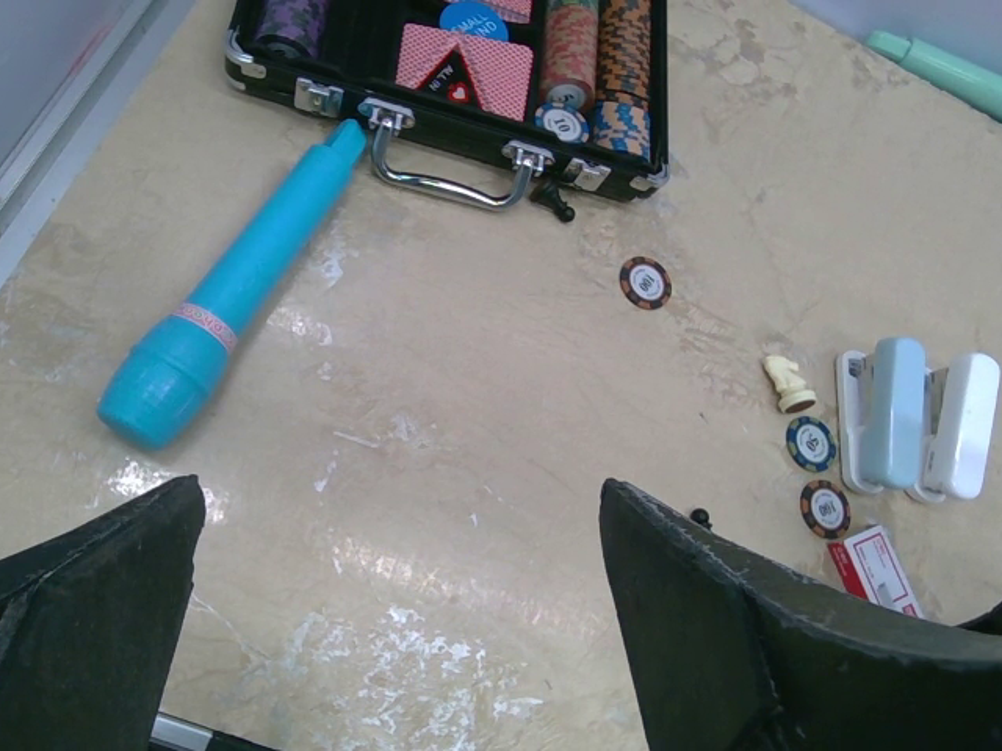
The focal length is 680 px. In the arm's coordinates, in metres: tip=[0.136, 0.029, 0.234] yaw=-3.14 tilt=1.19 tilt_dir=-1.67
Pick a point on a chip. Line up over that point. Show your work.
Chip: pixel (825, 509)
Going straight down, the gripper lands at: (309, 562)
Gap right in the picture ≈ 0.343 m
Gap up in the picture ≈ 0.041 m
Picture right, in the arm's axes = (cos(yaw), sin(yaw)) = (cos(-3.14), sin(-3.14)) = (-1.000, -0.002)
Picture up, in the arm's axes = (-sin(yaw), cos(yaw)) = (0.002, -1.000)
Move = gap right × picture right + gap up × picture up = 0.343 × (-1.000, -0.002) + 0.041 × (0.002, -1.000) = (-0.343, -0.042) m
New position = tip + move = (0.136, 0.029) + (-0.343, -0.042) = (-0.207, -0.013) m
Length of the move = √((-0.343)² + (-0.042)²) = 0.346 m
Lined up before the move (within 0.02 m)? 0.346 ≥ 0.02, so no
